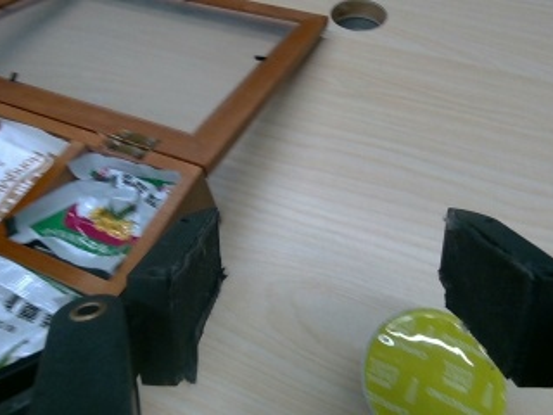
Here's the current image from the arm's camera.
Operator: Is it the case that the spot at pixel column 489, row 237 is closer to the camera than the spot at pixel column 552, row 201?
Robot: Yes.
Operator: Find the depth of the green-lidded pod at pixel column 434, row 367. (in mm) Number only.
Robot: 137
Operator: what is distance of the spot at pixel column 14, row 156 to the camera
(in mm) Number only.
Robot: 201
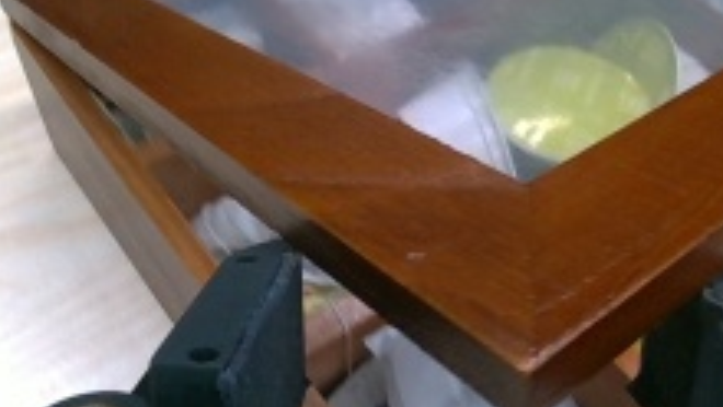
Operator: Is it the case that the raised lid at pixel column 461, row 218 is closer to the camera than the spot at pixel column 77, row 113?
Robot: Yes.
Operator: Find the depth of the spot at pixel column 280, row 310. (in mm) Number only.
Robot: 86
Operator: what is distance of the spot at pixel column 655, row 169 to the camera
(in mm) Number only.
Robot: 91
